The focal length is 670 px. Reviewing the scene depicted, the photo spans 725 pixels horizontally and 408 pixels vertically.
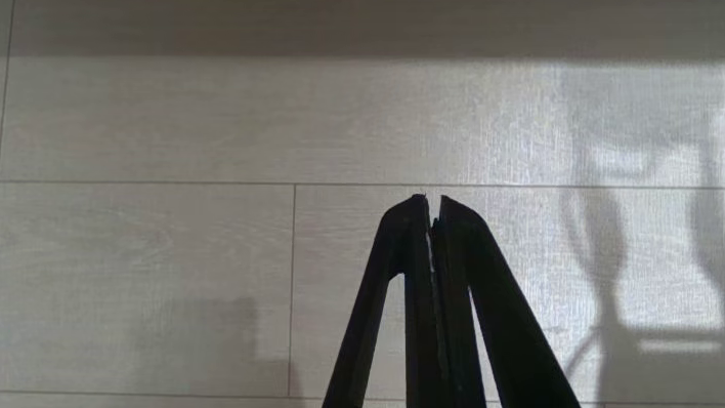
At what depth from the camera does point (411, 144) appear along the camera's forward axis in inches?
24.97

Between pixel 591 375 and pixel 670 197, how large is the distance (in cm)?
18.1

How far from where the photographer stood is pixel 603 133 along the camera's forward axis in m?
0.627

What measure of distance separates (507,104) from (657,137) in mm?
144

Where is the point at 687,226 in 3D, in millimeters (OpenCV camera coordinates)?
(301, 20, 609)

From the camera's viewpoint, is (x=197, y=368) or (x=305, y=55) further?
(x=305, y=55)

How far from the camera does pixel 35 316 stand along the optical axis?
24.46 inches

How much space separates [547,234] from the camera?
0.614 meters

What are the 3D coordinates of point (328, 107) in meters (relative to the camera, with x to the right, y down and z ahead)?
(-0.032, -0.092, 0.644)

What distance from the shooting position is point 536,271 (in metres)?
0.607

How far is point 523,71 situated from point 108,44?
0.405 metres

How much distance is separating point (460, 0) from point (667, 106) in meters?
0.221

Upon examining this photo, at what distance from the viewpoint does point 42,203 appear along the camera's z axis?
641 millimetres

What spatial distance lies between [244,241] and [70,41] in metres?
0.266

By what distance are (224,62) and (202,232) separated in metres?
0.167

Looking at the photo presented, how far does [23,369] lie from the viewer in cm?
61.3

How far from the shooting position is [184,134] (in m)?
0.646

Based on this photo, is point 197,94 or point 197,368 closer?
point 197,368

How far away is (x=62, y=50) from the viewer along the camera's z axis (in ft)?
2.188

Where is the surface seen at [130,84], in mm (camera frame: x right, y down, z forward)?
(-224, -115, 658)
